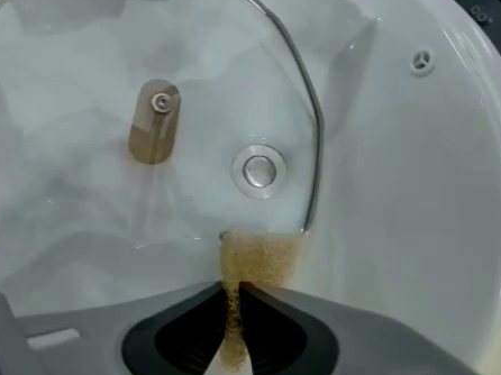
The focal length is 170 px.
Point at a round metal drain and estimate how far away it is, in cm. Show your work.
Pixel: (262, 170)
Edges: (231, 171), (285, 171)
Apparent span = 285 - 231 = 54 px
Physical span ≈ 5.8 cm
Distance from the camera = focal length · physical span / apparent span = 170 · 5.8 / 54 = 18.3 cm
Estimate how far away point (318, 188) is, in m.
0.169
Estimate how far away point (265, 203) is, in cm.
17.2
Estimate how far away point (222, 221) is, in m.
0.166
